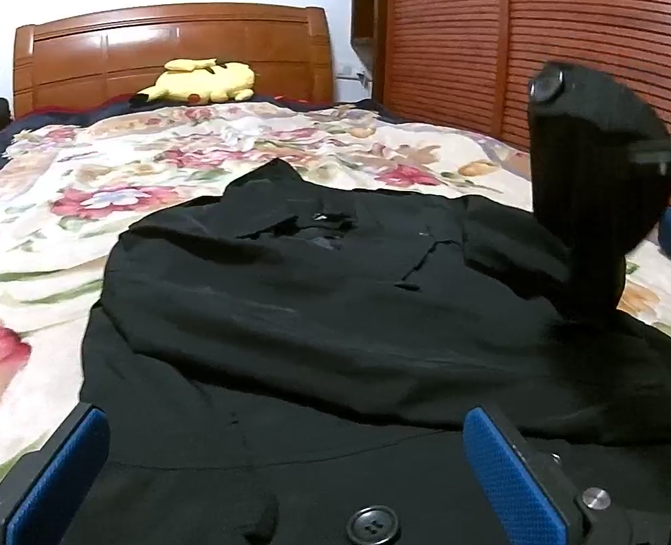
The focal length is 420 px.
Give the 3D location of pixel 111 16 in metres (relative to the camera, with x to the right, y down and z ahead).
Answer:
(-1.009, -1.235, 1.547)

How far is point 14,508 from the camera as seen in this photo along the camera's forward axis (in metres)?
0.053

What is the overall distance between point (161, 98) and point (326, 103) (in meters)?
0.792

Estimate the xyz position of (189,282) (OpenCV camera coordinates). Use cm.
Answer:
(-11.9, 0.8, 33.5)

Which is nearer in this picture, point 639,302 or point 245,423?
point 245,423

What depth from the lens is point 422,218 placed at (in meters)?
0.562

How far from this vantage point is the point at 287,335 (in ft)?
0.898

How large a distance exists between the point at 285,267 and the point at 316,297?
0.043 metres

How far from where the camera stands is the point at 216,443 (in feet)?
0.699

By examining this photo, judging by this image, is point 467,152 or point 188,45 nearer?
point 467,152

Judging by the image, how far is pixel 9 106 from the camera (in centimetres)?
147.7

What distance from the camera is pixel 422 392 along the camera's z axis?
24.7cm

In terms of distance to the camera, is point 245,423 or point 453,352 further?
point 453,352

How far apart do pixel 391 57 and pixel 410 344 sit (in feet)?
5.883

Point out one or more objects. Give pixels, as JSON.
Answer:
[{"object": "lifted sleeve cuff", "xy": [546, 88]}]

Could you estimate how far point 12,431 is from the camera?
198mm

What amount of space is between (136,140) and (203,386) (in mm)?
1171

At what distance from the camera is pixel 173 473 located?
7.49 inches
